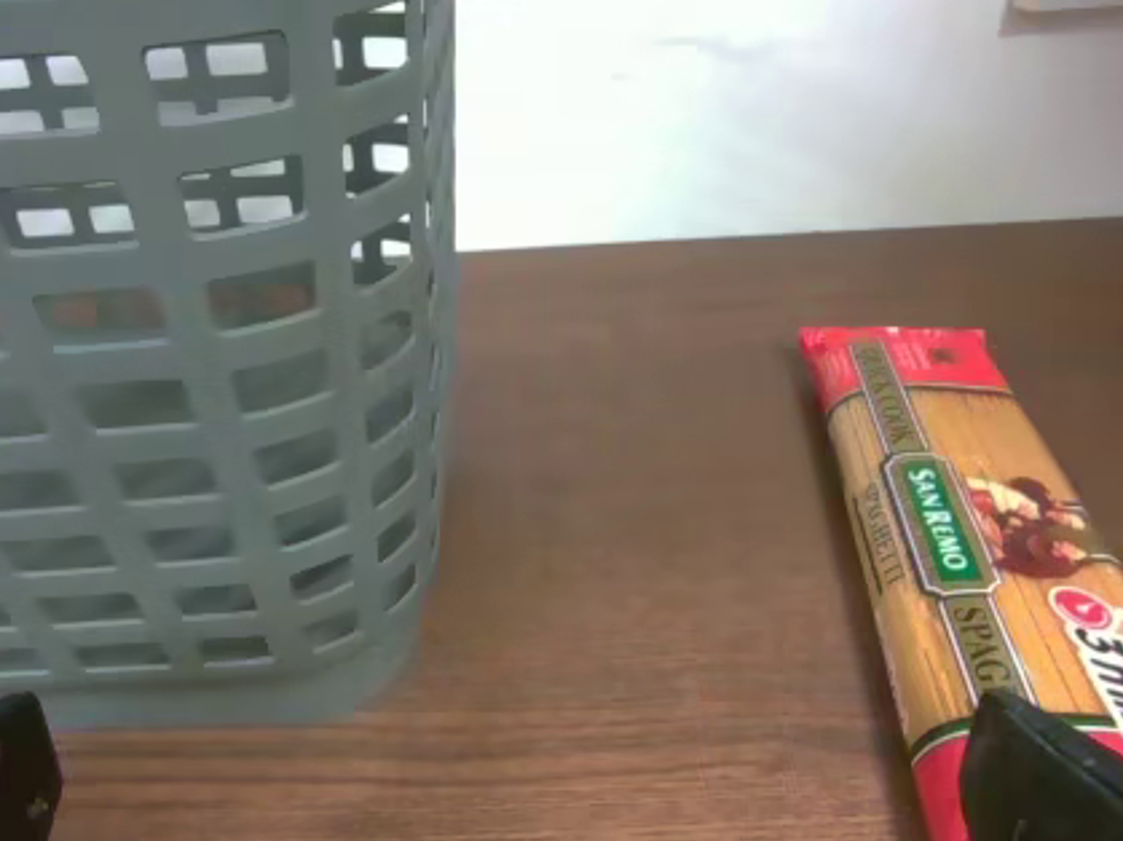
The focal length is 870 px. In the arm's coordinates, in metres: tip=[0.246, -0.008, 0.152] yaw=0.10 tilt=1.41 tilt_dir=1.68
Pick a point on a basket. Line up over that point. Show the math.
Basket: pixel (62, 274)
Where the gripper would land: below the image
Error right in the image ≈ -0.091 m
Error up in the image ≈ 0.100 m
Image right, in the arm's axes = (cos(yaw), sin(yaw)) = (cos(0.10), sin(0.10)) = (0.995, 0.100)
Image up, in the arm's axes = (-sin(yaw), cos(yaw)) = (-0.100, 0.995)
Move = error right × image right + error up × image up = -0.091 × (0.995, 0.100) + 0.100 × (-0.100, 0.995) = (-0.101, 0.090) m
Goal = tip + move = (0.246, -0.008) + (-0.101, 0.090) = (0.145, 0.082) m
Length of the move = √((-0.101)² + 0.090²) = 0.135 m
Lined up before the move (within 0.02 m)? 0.135 ≥ 0.02, so no
